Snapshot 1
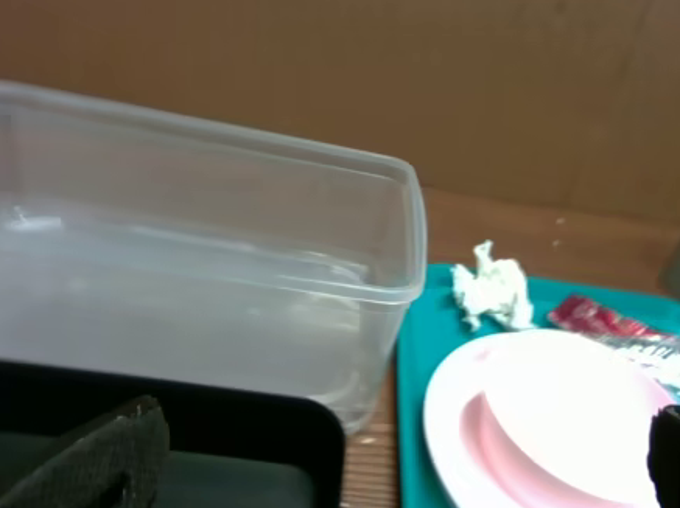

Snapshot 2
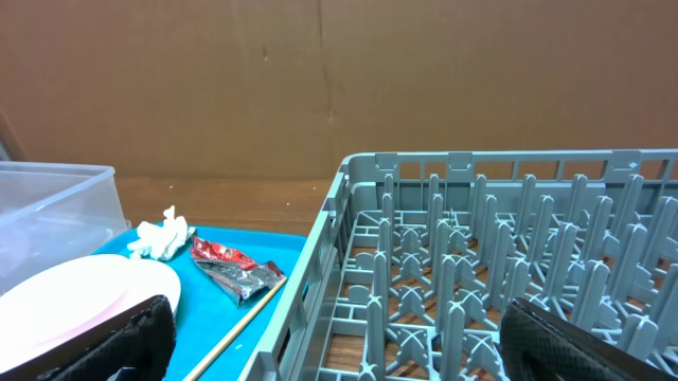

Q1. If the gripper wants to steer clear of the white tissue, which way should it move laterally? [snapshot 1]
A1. Left.

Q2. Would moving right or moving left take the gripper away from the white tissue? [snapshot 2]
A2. Right.

